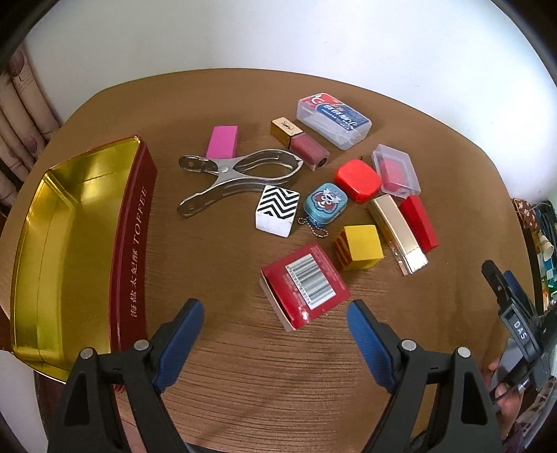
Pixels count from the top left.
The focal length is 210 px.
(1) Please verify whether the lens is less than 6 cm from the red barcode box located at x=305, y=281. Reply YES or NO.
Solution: NO
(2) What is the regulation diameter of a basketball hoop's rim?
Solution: A regulation basketball rim is 18 inches (about 46 cm) in diameter.
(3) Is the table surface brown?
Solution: Yes, the table surface is brown.
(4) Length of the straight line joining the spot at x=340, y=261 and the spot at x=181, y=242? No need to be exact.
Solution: Approximately 14 cm
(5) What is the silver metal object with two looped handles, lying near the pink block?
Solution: a pliers-like hand tool
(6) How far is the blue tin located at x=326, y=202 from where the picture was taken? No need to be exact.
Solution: Approximately 18 cm
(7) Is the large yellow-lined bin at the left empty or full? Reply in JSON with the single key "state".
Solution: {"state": "empty"}
